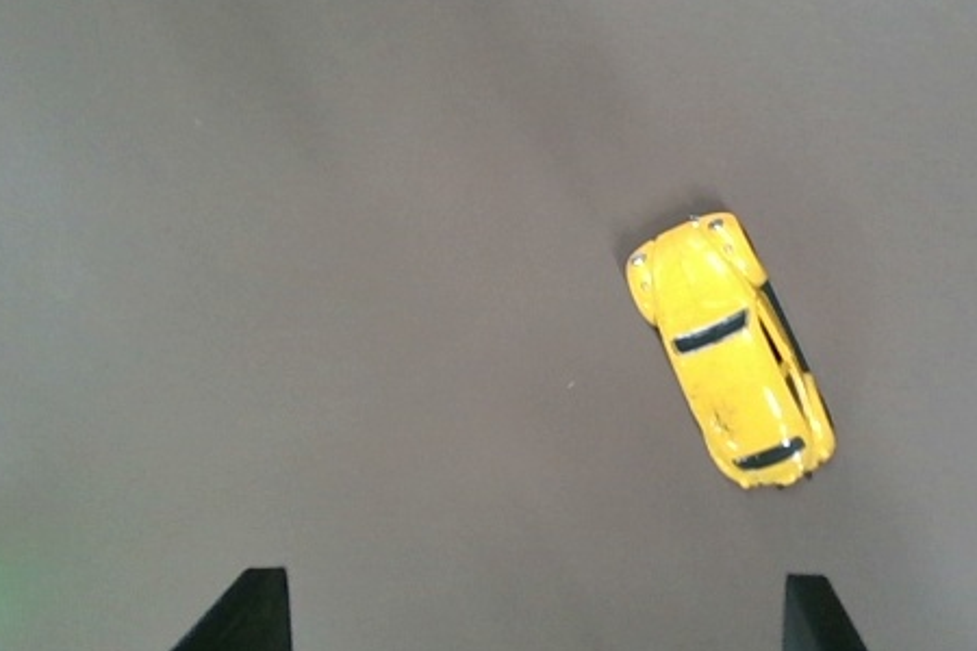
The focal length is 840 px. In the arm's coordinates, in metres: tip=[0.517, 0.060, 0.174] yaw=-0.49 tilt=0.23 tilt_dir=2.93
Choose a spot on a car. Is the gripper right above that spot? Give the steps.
Car: pixel (698, 281)
Going straight down, the gripper lands at: (664, 360)
Gap right in the image ≈ 0.016 m
Gap up in the image ≈ 0.037 m
Image right, in the arm's axes = (cos(yaw), sin(yaw)) = (cos(-0.49), sin(-0.49)) = (0.882, -0.471)
Image up, in the arm's axes = (-sin(yaw), cos(yaw)) = (0.471, 0.882)
Move = gap right * image right + gap up * image up = 0.016 * (0.882, -0.471) + 0.037 * (0.471, 0.882) = (0.032, 0.025) m
Goal = tip + move = (0.517, 0.060) + (0.032, 0.025) = (0.549, 0.085) m
Distance to move = sqrt(0.032^2 + 0.025^2) = 0.041 m
Lined up (within 0.02 m)? 0.041 >= 0.02, so no
